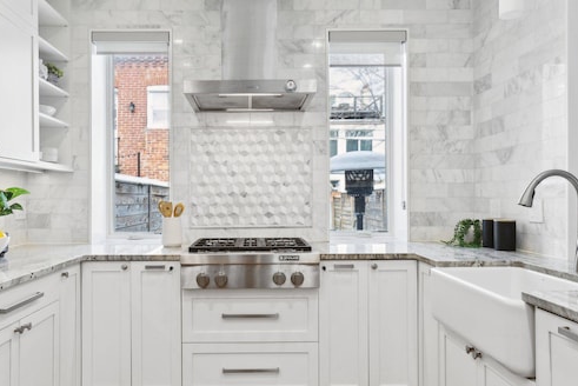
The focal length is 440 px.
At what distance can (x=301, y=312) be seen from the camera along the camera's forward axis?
2.56 m

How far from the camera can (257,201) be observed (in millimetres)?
3171

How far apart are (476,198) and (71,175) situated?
9.42 ft

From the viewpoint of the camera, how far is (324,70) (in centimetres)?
320

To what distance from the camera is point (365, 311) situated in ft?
8.50

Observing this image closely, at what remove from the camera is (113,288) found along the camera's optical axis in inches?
96.9

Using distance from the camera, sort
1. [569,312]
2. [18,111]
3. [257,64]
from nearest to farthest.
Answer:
1. [569,312]
2. [18,111]
3. [257,64]

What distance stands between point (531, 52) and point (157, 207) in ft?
8.59

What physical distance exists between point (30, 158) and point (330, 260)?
181 centimetres

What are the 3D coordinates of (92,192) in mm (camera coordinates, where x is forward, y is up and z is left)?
(3078, 5, 1402)

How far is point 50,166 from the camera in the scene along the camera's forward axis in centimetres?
270

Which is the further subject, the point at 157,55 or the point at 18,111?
the point at 157,55

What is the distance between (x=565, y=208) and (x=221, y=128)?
2.10 meters

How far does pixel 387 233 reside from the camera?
3444 mm

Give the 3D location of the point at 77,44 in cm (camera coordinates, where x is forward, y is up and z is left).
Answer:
(308, 106, 150)

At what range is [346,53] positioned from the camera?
329 centimetres

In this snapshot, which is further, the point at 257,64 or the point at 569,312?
the point at 257,64

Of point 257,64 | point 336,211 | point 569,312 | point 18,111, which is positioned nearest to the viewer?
point 569,312

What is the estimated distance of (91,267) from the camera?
2452mm

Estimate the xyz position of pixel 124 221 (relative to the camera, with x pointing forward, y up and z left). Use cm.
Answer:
(329, -22, 125)

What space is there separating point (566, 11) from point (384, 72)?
52.3 inches

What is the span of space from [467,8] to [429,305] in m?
2.17

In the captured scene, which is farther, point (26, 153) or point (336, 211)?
point (336, 211)
